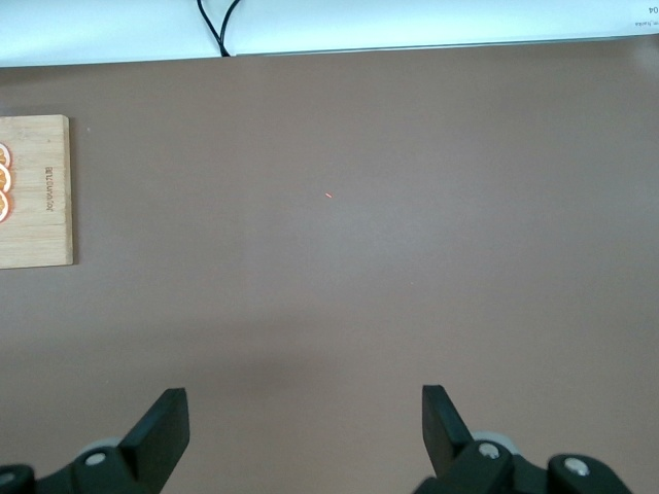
Judging by depth only, is the surface at (514, 322) nearer to the viewer than the surface at (464, 452)?
No
depth from camera for the surface at (288, 310)
63.9 cm
Please report the distance between the lens and the surface at (172, 90).
65.1 cm
